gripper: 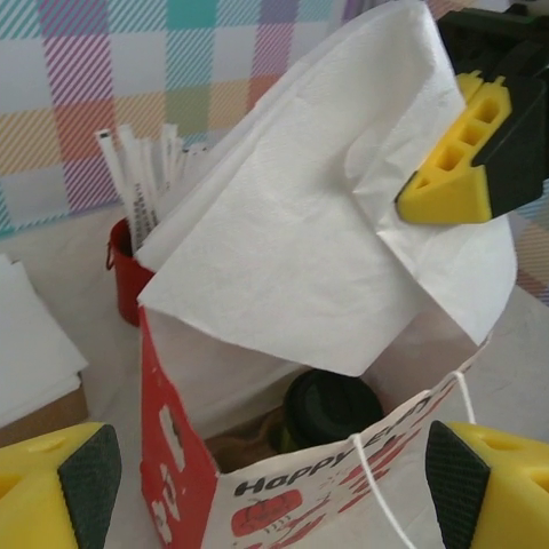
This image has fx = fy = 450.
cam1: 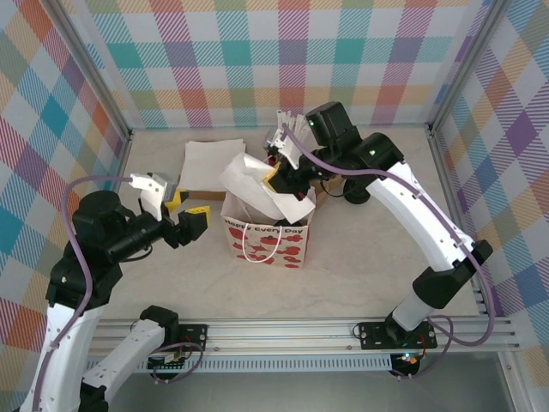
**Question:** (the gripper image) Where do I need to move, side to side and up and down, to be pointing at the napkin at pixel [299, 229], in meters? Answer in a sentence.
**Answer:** The gripper is lined up with the napkin at pixel [299, 229] once it moves 0.012 meters right and 0.005 meters up.

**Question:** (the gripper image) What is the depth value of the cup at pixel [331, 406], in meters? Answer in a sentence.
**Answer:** The cup at pixel [331, 406] sits 0.385 meters from the camera.

